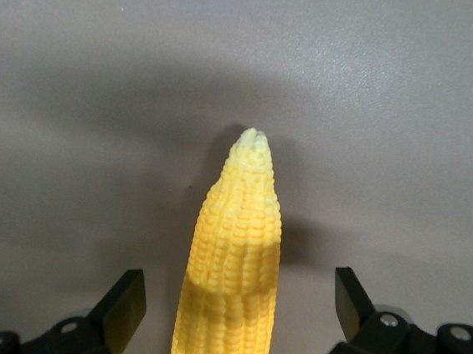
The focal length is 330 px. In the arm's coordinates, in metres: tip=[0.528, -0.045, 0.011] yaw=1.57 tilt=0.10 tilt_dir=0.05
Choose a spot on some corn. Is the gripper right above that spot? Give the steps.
Corn: pixel (225, 312)
Where the gripper would land: (241, 272)
Gap right in the picture ≈ -0.005 m
Gap up in the picture ≈ -0.001 m
Picture right, in the arm's axes = (cos(yaw), sin(yaw)) = (cos(1.57), sin(1.57)) = (0.001, 1.000)
Picture up, in the arm's axes = (-sin(yaw), cos(yaw)) = (-1.000, 0.001)
Move = gap right × picture right + gap up × picture up = -0.005 × (0.001, 1.000) + (-0.001) × (-1.000, 0.001) = (0.001, -0.005) m
Target = tip + move = (0.528, -0.045) + (0.001, -0.005) = (0.529, -0.050) m
Length of the move = √(0.001² + (-0.005)²) = 0.005 m
Lined up (within 0.02 m)? 0.005 < 0.02, so yes
